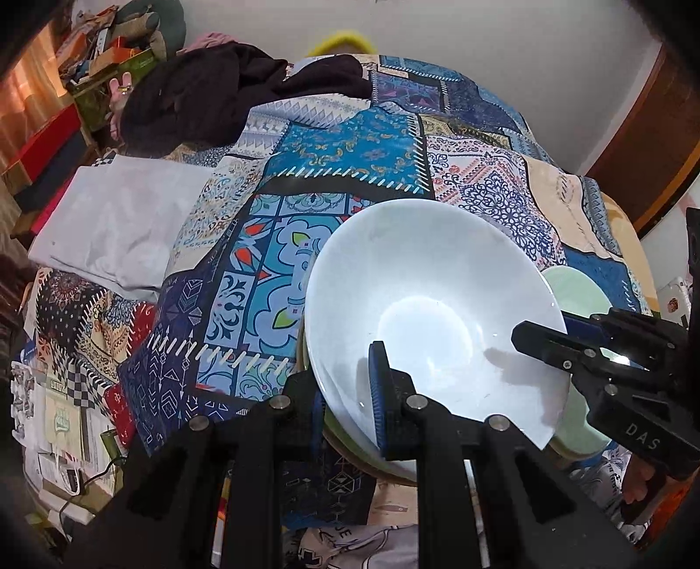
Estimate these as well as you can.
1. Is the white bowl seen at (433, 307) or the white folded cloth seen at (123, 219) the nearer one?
The white bowl.
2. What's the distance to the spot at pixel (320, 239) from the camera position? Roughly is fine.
Approximately 21cm.
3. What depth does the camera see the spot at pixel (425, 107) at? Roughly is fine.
Approximately 45cm.
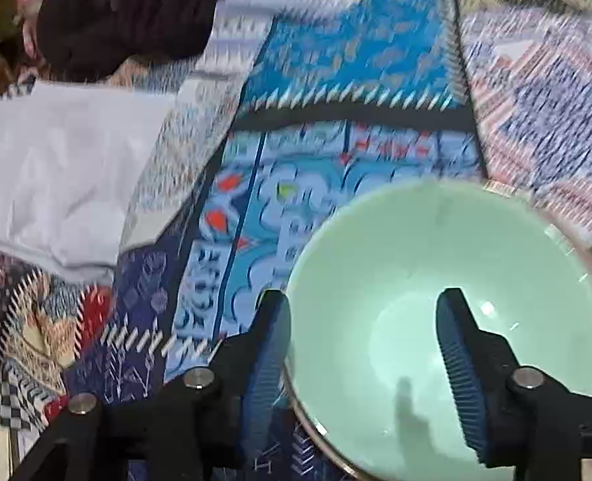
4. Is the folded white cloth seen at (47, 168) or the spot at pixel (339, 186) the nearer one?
The spot at pixel (339, 186).
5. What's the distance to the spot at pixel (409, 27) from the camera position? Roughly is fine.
Approximately 32cm.
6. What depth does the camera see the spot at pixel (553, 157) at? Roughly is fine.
Approximately 23cm.
